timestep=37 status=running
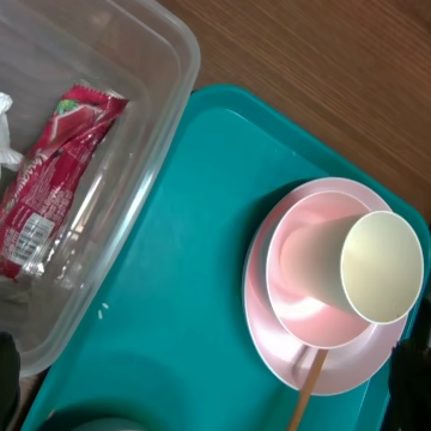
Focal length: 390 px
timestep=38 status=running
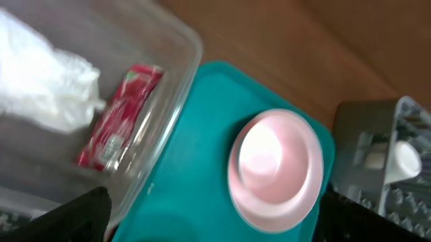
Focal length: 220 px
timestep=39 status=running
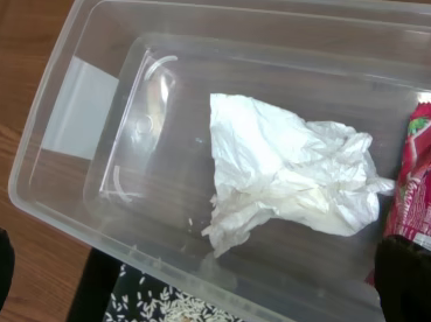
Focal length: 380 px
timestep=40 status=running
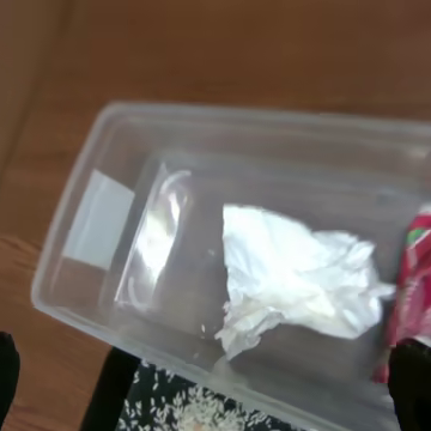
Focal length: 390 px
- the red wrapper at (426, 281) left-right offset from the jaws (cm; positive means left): -15.9
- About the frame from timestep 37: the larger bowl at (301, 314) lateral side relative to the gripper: right
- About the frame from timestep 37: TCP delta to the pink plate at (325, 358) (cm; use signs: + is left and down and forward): (-9.9, +17.6, +16.7)
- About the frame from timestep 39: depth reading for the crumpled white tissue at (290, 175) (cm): 27.1
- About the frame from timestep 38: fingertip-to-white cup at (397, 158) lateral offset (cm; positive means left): -27.8
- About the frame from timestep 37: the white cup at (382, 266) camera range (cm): 26.1
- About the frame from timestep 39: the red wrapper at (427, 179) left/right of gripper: right
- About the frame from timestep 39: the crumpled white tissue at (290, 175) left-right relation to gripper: right
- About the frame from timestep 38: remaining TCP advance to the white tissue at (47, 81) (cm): 13.5
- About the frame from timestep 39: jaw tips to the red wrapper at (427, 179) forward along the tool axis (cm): 13.5
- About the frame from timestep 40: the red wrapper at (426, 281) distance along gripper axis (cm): 15.8
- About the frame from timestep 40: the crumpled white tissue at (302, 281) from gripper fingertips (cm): 21.5
